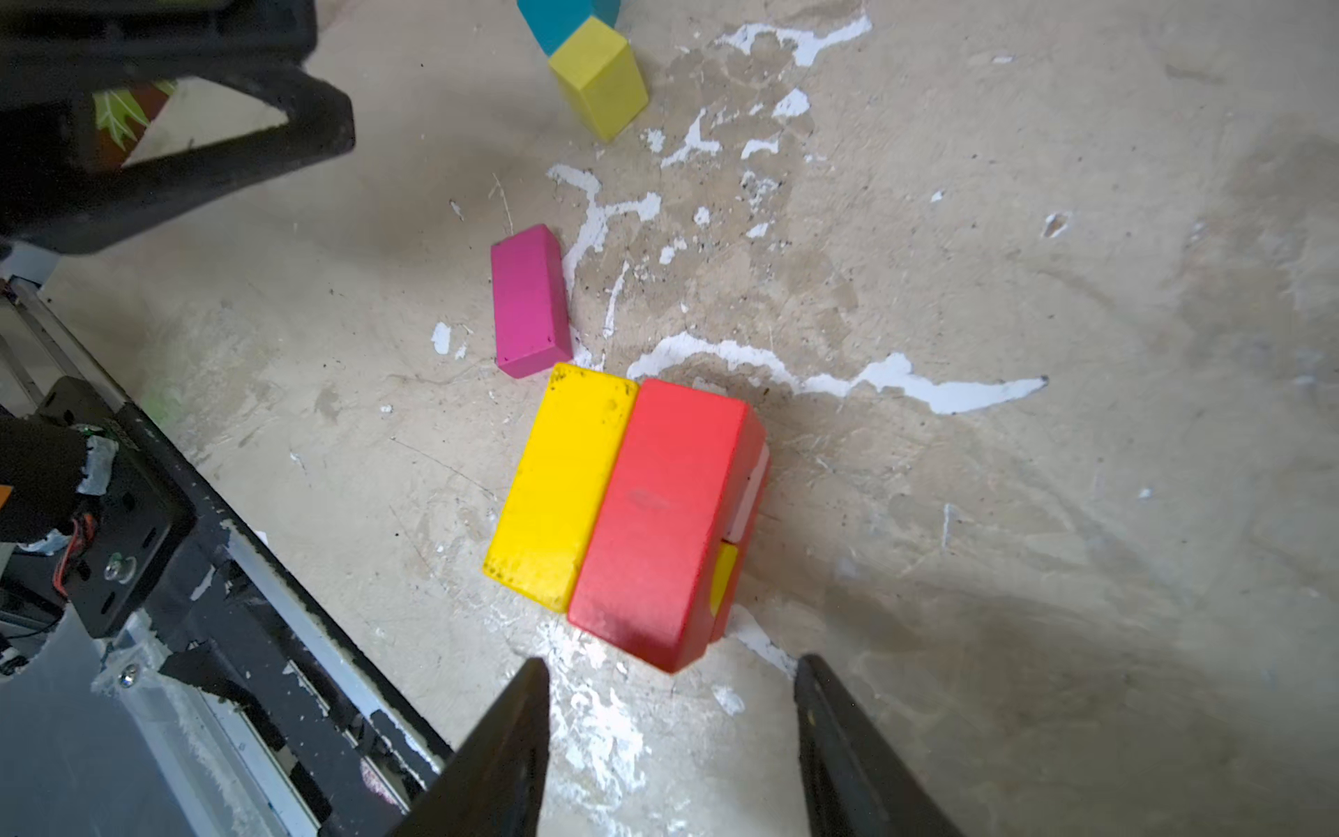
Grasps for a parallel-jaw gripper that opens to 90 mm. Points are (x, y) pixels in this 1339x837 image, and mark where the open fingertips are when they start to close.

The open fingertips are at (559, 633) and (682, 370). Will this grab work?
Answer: Yes

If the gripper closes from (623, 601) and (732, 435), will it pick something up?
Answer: No

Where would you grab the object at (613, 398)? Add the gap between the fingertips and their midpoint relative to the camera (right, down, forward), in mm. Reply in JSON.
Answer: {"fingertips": [[545, 616], [756, 392]], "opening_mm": 90, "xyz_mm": [-5, 25, 142]}

